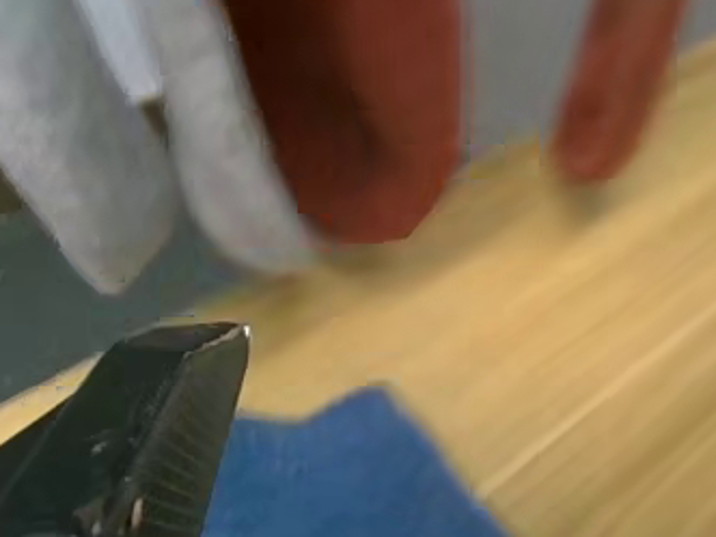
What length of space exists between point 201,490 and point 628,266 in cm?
23.4

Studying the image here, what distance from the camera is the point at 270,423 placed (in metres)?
0.24

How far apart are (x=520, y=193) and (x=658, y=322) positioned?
0.08 m

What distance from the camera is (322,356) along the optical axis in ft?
0.89

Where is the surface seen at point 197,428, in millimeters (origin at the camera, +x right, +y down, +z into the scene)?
(-16, 16, 85)

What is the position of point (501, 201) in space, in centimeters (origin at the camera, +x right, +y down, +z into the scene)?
(5.3, -2.5, 31.8)

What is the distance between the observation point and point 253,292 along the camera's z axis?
0.950 ft

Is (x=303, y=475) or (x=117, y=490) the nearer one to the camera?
(x=117, y=490)

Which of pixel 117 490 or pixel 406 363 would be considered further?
pixel 406 363

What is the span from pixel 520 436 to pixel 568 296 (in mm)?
60

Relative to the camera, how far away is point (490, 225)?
31.0 cm

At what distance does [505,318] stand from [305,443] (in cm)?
8.5

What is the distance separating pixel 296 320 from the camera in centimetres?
28.1

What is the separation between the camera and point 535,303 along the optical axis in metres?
0.28

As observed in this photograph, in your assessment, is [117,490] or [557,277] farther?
[557,277]

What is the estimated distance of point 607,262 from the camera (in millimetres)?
294

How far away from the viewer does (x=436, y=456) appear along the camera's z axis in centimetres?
22.8

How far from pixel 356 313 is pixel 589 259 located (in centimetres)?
8.5

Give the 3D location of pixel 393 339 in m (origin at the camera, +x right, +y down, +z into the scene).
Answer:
(0.011, 0.023, 0.274)

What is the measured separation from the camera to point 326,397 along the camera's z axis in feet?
0.85

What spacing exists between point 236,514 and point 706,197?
0.690 feet
